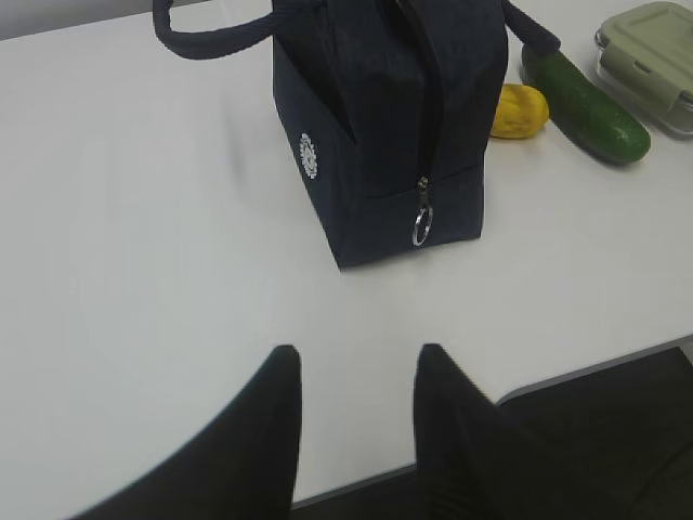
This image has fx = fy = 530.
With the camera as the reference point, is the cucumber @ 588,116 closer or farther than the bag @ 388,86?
farther
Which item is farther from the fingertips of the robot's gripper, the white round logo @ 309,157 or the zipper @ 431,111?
white round logo
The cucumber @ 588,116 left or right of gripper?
right
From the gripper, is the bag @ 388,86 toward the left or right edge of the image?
right
